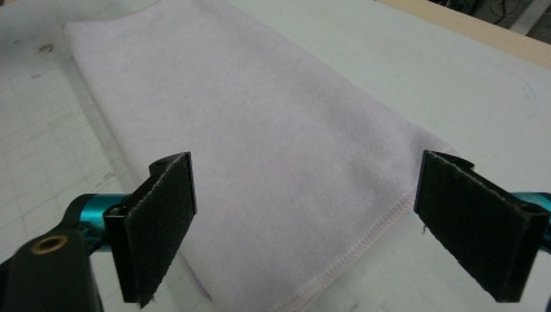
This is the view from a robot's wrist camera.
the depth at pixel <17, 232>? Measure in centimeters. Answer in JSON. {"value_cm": 19.6}
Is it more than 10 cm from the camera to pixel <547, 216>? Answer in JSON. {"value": false}
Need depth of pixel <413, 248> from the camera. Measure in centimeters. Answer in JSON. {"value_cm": 17.4}
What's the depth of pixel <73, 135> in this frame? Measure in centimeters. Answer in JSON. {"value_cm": 24.5}
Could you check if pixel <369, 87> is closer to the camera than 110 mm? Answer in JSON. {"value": false}
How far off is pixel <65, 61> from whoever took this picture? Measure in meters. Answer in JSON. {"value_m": 0.317}
